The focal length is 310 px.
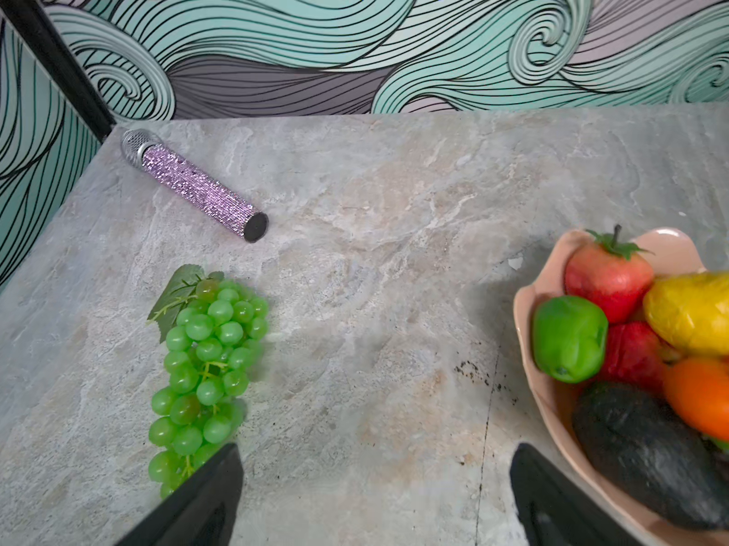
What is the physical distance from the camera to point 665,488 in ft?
0.507

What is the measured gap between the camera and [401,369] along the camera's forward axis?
0.278m

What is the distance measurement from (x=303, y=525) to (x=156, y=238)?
1.080 ft

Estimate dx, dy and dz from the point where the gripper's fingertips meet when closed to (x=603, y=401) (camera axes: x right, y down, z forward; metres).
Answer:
(0.146, 0.022, 0.090)

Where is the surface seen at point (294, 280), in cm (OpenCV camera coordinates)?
(-7.6, 0.8, 33.5)

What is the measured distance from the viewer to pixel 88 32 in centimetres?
45.4

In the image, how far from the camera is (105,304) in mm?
324

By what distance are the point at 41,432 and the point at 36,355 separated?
75mm

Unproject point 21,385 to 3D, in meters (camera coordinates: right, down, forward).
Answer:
(-0.301, 0.093, 0.278)

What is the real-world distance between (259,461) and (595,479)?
231 millimetres

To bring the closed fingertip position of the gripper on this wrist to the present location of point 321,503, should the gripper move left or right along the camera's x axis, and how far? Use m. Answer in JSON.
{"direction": "left", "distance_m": 0.034}

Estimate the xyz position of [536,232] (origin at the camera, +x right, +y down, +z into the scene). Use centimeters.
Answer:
(21.1, -4.5, 36.7)

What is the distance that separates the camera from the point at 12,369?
11.30 inches

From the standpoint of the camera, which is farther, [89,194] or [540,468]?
[89,194]

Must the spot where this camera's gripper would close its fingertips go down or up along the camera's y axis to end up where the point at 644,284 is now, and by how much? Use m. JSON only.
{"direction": "up", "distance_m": 0.045}

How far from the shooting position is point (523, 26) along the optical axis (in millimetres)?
468

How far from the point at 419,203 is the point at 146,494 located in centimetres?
37.4

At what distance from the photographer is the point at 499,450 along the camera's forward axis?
0.238 metres

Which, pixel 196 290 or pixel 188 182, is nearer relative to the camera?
pixel 196 290

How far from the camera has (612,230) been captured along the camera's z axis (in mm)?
367

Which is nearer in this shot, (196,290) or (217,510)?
(217,510)

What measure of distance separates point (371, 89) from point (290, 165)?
20.1 centimetres

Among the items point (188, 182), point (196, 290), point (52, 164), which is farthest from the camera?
point (52, 164)

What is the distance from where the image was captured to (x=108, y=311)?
31.8 centimetres

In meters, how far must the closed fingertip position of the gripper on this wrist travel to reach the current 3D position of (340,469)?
0.170

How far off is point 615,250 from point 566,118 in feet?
1.256

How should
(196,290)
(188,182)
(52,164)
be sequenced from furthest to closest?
1. (52,164)
2. (188,182)
3. (196,290)
